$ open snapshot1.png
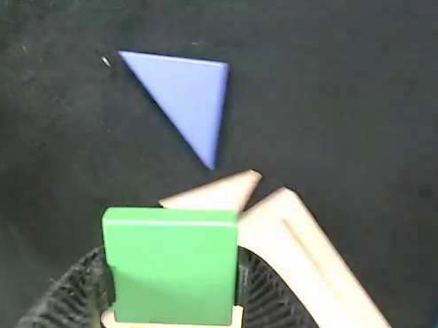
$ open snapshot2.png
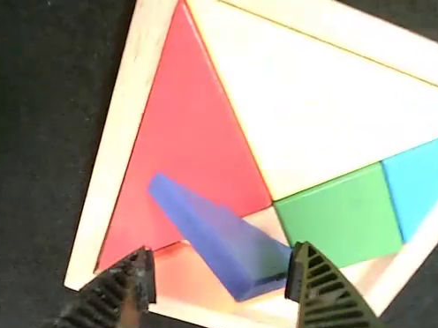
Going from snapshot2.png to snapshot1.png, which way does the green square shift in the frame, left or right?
Left
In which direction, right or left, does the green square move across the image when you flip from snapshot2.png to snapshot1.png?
Left
